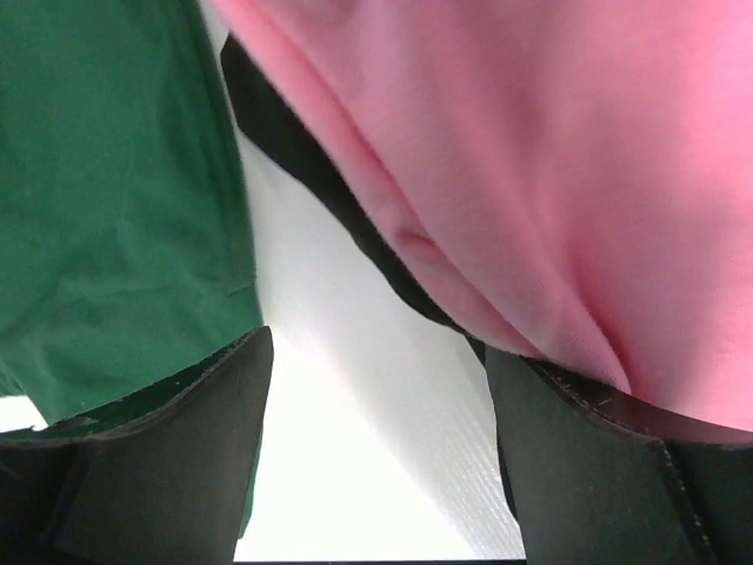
**Compared with the left side of the image, does the right side show more or less of the pink cloth at (547, 155)?
A: less B: more**
B

**Relative to the pink cloth at (547, 155), is steering to the right a move away from or toward it?
A: away from B: toward**
B

